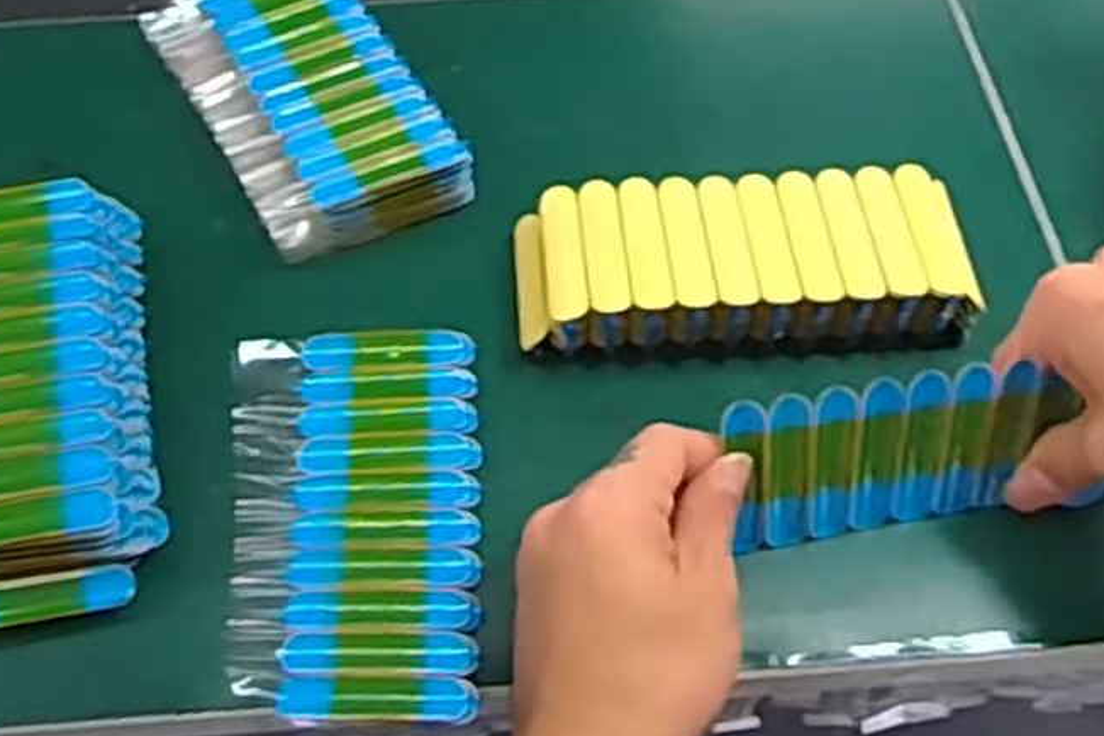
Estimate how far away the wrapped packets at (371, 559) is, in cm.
44.1
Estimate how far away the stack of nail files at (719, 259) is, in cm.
47.9
